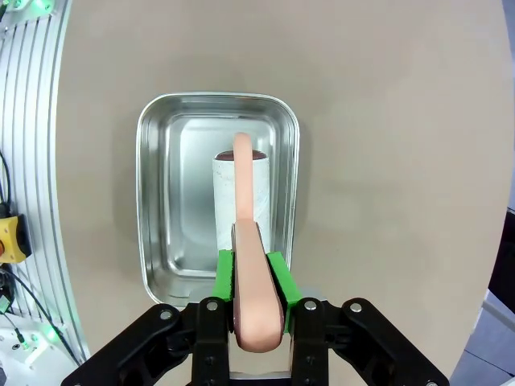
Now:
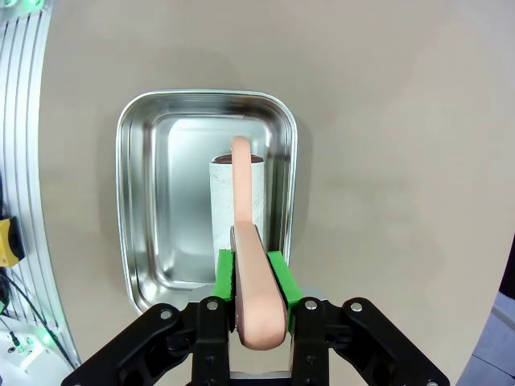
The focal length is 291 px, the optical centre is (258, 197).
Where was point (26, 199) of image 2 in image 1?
[35, 197]
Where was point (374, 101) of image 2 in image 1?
[368, 104]
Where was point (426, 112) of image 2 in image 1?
[415, 114]
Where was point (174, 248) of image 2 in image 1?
[184, 238]
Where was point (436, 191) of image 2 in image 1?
[426, 186]
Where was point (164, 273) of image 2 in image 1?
[175, 262]
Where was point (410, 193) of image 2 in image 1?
[402, 188]
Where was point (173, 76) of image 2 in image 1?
[185, 80]
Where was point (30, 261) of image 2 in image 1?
[37, 258]
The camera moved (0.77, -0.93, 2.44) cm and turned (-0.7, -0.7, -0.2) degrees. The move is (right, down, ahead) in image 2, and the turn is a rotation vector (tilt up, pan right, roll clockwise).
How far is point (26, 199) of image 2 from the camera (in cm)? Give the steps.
Same point in image 1: (35, 197)
Lens distortion: too large to triangulate
Estimated depth ≈ 38.5 cm
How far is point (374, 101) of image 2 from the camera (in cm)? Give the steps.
Same point in image 1: (368, 104)
Lens distortion: too large to triangulate
Estimated depth ≈ 25.0 cm
